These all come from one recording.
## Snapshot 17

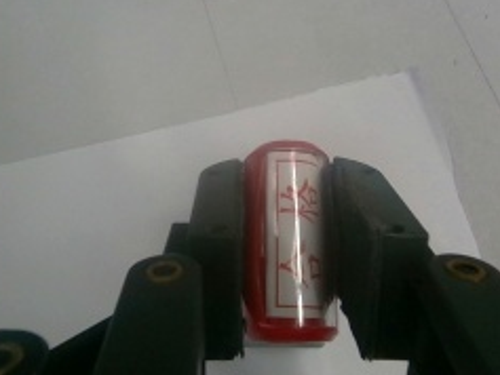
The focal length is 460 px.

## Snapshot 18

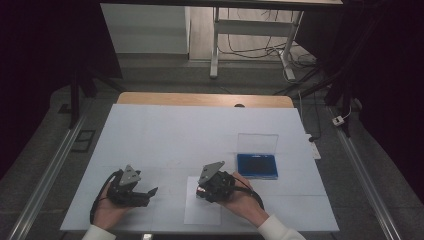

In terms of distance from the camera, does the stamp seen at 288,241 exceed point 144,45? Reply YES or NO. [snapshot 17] NO
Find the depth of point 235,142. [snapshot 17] 153 mm
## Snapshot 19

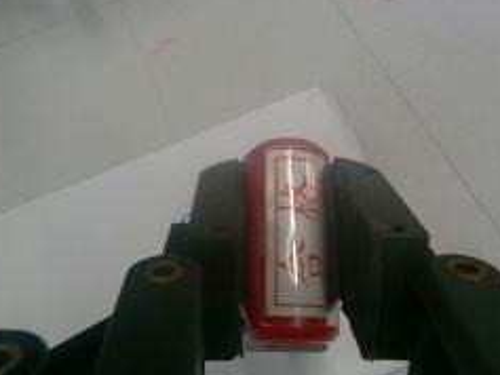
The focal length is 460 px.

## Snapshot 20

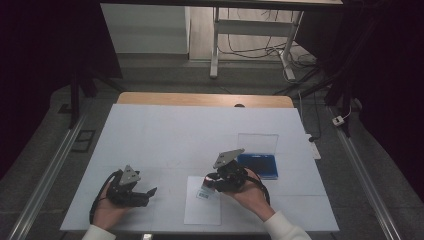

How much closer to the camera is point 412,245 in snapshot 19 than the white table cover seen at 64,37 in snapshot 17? 90 mm
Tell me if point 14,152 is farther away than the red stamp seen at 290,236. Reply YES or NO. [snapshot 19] YES
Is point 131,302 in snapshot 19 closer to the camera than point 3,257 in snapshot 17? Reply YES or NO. YES
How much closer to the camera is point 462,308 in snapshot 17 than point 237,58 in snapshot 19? 141 mm
